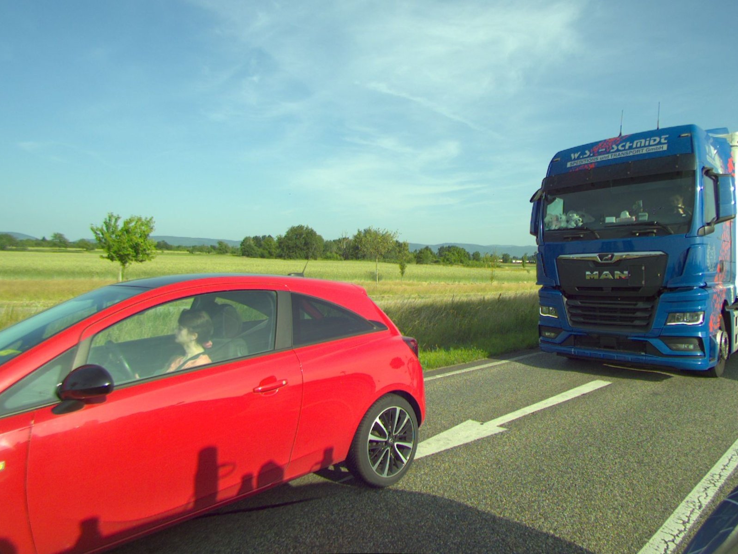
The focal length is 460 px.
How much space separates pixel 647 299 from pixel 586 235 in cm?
126

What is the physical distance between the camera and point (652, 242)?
6491 millimetres

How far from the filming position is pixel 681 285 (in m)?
6.29

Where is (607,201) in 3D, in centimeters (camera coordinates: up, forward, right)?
(132, 831, 434)

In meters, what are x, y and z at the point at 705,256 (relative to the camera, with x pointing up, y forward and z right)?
(0.26, 6.11, 4.51)

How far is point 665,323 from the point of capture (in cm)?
641

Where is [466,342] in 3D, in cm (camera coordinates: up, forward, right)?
(-144, 1051, 223)

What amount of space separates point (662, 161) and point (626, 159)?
476 mm

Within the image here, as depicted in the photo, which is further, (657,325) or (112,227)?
(112,227)

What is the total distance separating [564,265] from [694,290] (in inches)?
69.7

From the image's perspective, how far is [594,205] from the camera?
8372 millimetres

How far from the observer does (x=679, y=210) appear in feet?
21.4

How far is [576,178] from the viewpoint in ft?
24.5

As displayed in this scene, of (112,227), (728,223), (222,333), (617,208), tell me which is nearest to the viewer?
(222,333)

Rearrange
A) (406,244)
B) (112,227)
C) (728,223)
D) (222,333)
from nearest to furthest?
1. (222,333)
2. (728,223)
3. (112,227)
4. (406,244)

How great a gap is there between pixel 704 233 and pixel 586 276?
160 centimetres

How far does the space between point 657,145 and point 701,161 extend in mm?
723

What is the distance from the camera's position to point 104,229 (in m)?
24.9

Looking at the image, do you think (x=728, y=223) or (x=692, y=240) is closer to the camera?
(x=692, y=240)

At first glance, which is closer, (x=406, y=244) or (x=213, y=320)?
(x=213, y=320)

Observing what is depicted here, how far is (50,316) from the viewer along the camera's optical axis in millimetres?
2989

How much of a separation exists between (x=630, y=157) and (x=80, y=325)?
24.2 feet

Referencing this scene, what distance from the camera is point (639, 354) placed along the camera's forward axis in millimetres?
6613
